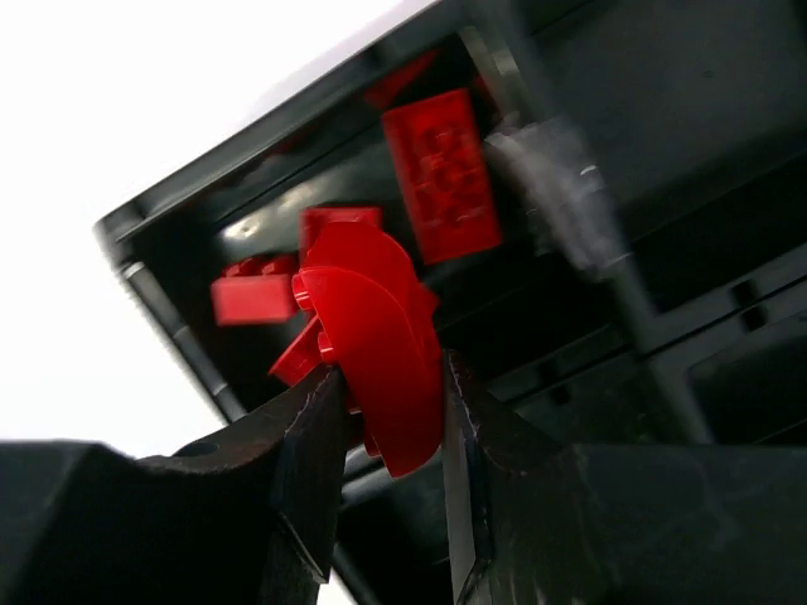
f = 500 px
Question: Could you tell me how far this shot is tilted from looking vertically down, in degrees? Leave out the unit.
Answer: 16

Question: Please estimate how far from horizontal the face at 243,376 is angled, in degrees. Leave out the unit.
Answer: 72

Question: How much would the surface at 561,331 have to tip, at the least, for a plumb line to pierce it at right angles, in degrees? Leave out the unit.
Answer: 88

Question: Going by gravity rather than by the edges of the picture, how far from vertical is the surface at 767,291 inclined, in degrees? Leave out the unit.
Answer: 80

